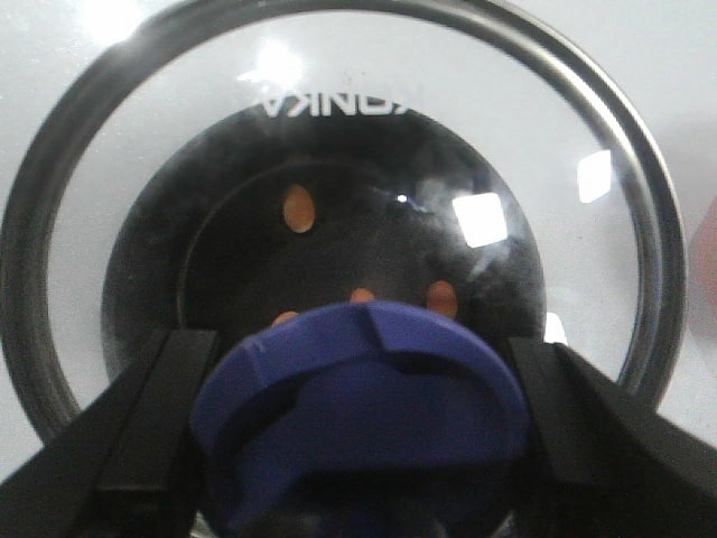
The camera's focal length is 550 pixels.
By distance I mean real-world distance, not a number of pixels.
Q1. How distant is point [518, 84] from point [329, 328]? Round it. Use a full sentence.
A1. From point [329, 328] to point [518, 84] it is 26 cm.

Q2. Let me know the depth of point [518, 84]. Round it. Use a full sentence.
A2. Point [518, 84] sits 31 cm from the camera.

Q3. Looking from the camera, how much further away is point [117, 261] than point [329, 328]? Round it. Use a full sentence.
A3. Seen from the camera, point [117, 261] lies further off than point [329, 328] by about 14 cm.

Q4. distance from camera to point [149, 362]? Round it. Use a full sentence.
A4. The range from the camera to point [149, 362] is 10 cm.

